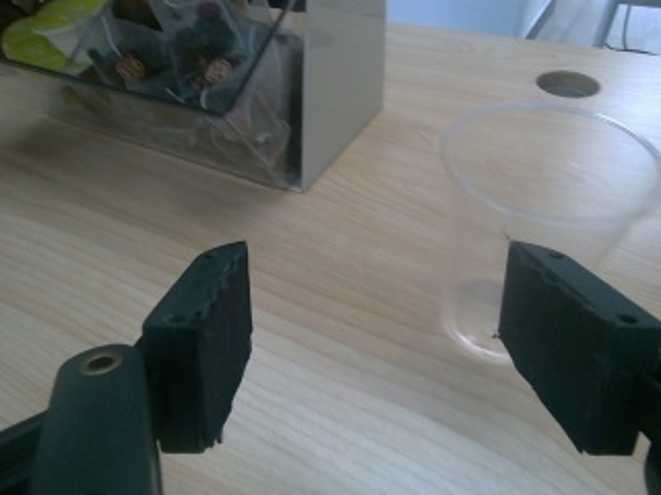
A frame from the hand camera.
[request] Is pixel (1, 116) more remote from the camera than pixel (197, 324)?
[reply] Yep
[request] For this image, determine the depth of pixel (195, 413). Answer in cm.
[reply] ~7.1 cm
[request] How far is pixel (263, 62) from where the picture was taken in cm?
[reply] ~22.1 cm
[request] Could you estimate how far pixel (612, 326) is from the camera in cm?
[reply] ~6.7 cm
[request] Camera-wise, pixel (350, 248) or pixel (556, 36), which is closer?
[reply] Pixel (350, 248)
